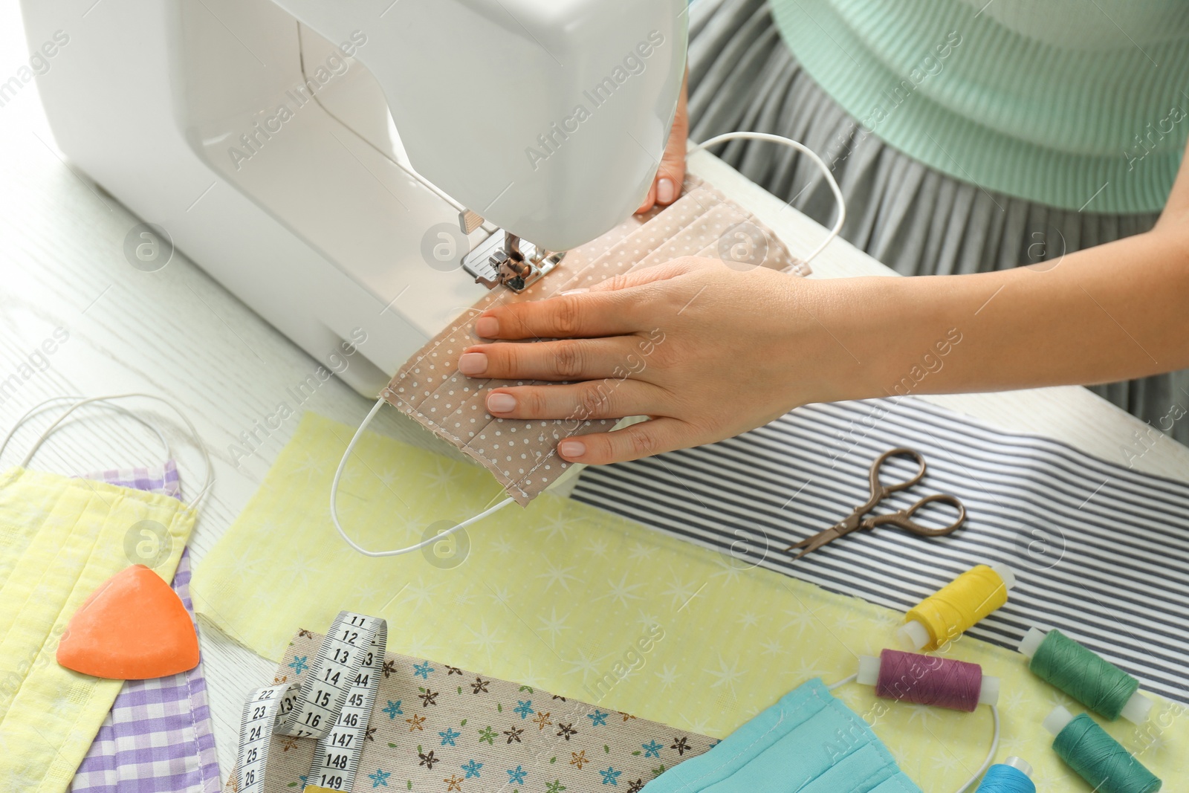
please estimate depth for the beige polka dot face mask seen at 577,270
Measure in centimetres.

57.6 centimetres

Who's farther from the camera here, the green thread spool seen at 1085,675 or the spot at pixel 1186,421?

The spot at pixel 1186,421

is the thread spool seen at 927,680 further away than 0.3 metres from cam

Yep

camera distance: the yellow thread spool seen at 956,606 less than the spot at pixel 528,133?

Nope

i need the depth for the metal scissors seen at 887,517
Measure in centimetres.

59.7 centimetres

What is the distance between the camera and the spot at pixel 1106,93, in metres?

0.643 metres

